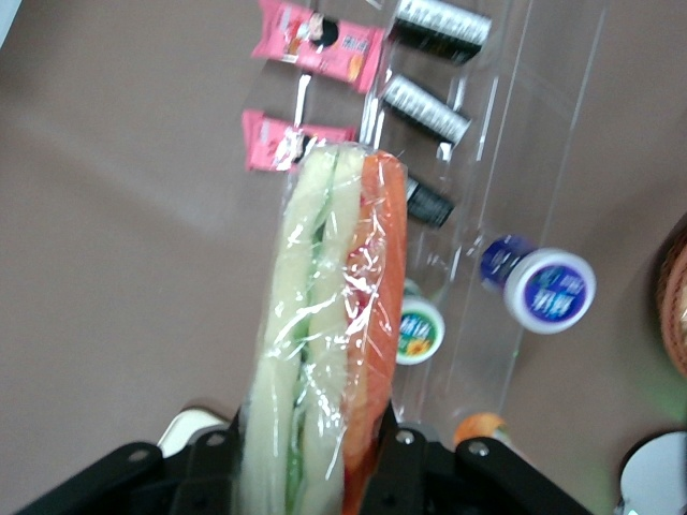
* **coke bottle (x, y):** No coke bottle in this image
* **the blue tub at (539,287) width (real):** 2 inches
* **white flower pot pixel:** Not in view
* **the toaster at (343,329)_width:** Toaster not found
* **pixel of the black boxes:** (428,109)
